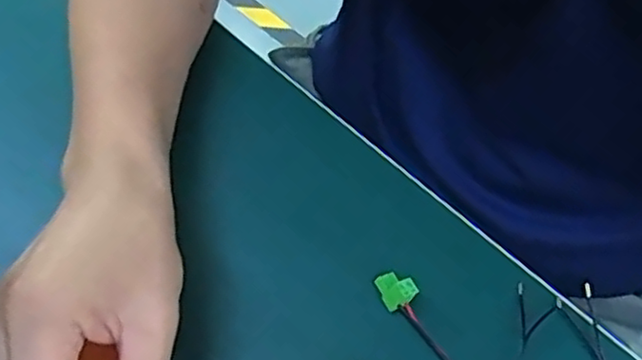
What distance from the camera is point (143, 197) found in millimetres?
293

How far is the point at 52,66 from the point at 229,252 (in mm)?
1056

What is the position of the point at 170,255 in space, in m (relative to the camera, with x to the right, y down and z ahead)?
(-0.067, 0.033, 0.290)

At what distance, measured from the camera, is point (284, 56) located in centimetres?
56.0

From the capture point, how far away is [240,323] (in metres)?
0.33

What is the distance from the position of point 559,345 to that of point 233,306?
16.4 centimetres

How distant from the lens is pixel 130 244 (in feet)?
0.91

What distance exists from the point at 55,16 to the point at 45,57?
0.10m

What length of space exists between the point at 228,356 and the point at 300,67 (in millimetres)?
294

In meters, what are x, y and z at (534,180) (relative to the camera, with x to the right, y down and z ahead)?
(0.126, 0.000, 0.388)

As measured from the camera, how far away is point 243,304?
0.33 metres

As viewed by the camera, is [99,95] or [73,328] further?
[99,95]

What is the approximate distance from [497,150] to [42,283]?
0.26m

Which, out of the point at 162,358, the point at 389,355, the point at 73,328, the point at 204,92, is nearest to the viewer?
the point at 73,328

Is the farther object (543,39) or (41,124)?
(41,124)

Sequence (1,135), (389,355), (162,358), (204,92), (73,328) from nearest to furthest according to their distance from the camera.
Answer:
(73,328), (162,358), (389,355), (204,92), (1,135)

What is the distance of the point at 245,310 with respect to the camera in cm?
33.3

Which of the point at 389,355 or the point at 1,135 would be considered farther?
the point at 1,135

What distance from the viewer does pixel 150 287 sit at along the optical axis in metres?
0.28

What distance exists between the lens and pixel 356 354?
32.5cm

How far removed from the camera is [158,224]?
29.1 cm

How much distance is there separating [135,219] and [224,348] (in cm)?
8.5

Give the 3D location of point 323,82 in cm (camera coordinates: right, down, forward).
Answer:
(0.2, -8.0, 53.4)
